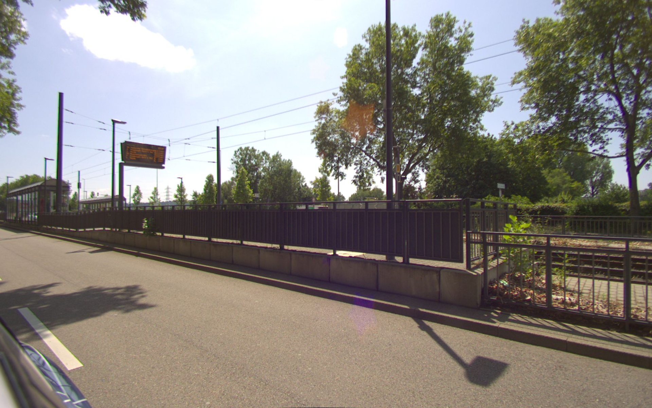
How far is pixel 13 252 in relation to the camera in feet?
40.9

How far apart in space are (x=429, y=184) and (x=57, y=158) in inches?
2105

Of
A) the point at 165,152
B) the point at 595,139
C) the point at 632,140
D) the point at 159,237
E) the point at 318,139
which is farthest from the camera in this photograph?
the point at 318,139

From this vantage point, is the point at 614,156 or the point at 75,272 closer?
the point at 75,272

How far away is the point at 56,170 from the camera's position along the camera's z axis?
21.9 metres

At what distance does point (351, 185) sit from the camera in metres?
36.4

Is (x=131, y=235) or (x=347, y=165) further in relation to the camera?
(x=347, y=165)

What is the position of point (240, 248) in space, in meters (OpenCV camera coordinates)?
(-1.83, 1.01, 7.76)

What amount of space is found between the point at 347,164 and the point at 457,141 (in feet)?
37.1

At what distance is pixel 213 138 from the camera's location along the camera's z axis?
101 ft

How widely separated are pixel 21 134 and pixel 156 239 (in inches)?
1402

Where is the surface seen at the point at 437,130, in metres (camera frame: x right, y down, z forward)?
(9.76, -5.90, 28.43)

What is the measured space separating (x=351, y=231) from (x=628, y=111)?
25851 millimetres

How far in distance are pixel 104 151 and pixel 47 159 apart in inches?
149

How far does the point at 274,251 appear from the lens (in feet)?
23.3

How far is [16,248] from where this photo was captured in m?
13.8

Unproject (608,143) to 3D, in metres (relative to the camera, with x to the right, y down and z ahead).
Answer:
(20.26, -4.07, 23.86)

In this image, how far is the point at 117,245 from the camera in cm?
1269

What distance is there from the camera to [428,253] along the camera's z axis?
4.95m

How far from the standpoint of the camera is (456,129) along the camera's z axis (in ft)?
95.3

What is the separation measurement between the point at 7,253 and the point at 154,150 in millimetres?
6208

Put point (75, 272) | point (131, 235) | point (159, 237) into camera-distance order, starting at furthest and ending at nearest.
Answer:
point (131, 235) > point (159, 237) > point (75, 272)

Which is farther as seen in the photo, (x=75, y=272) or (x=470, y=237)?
(x=75, y=272)
